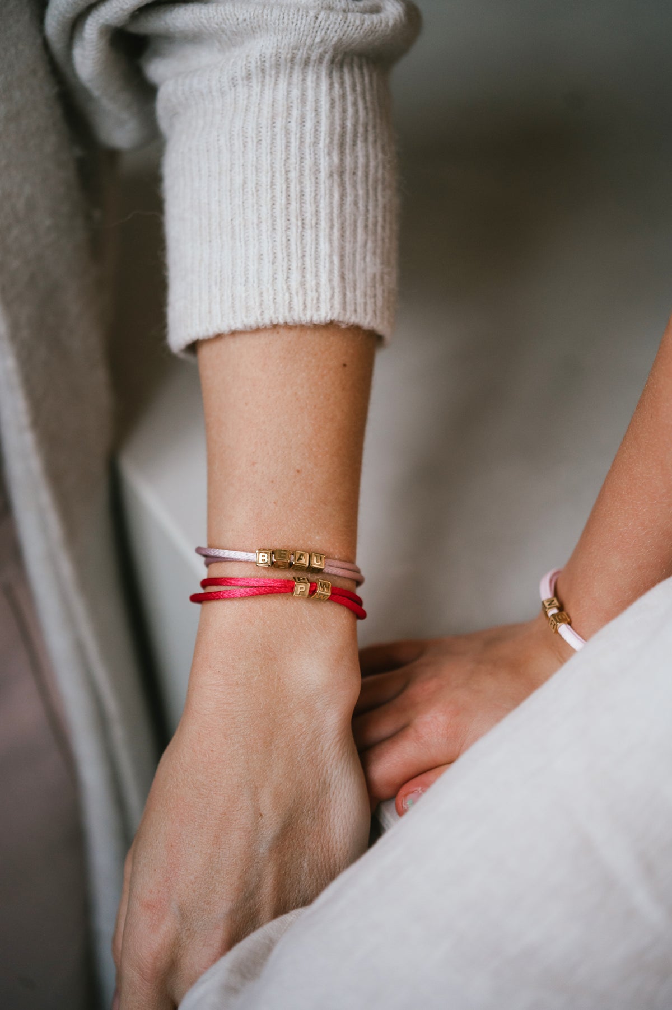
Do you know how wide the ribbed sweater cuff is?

8.3 centimetres.

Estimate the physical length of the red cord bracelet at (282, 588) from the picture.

5.6 centimetres.

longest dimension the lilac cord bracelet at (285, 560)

5.9 centimetres.

